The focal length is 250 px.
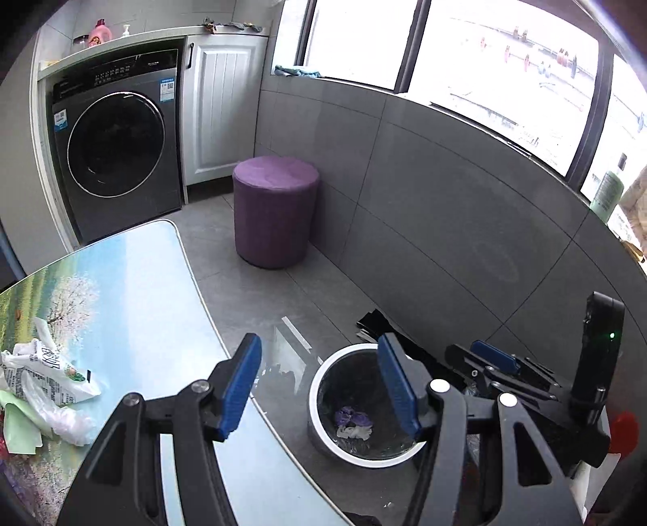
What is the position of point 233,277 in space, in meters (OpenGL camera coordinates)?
(-0.322, -0.017, -0.882)

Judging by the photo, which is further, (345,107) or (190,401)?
(345,107)

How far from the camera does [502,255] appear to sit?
1.595 ft

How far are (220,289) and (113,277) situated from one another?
0.60 m

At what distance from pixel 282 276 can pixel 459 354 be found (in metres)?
0.80

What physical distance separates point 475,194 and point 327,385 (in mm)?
553

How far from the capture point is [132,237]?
0.29m

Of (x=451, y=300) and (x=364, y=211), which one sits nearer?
(x=451, y=300)

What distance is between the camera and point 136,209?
92.6 centimetres

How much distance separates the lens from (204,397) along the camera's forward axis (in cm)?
6.8

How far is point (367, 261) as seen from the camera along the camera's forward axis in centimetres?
87.0

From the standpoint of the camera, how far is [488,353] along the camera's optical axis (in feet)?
0.65

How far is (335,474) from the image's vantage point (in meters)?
0.47

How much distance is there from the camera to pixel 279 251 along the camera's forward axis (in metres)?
0.89

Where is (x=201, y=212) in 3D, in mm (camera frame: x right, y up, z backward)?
(-606, 306, -1139)

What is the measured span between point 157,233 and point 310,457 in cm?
59.9

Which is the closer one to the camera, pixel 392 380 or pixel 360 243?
pixel 392 380

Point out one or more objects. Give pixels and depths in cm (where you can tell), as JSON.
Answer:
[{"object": "table", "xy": [133, 283], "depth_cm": 24.1}, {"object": "washing machine", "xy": [117, 146]}, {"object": "purple stool", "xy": [275, 210], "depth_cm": 76.5}]
